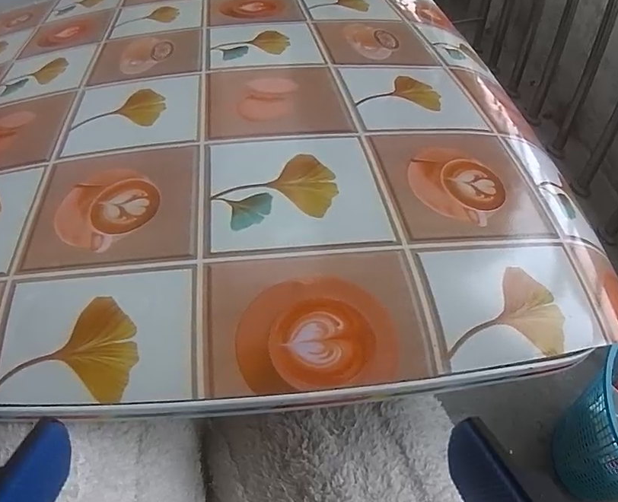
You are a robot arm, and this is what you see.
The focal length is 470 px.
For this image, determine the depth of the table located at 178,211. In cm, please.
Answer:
23.6 cm
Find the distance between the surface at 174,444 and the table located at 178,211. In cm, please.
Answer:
12.0 cm
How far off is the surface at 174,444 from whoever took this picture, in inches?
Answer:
8.4 in
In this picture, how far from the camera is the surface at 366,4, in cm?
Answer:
44.8 cm
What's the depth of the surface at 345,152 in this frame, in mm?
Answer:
274 mm
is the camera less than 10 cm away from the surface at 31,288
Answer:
Nope
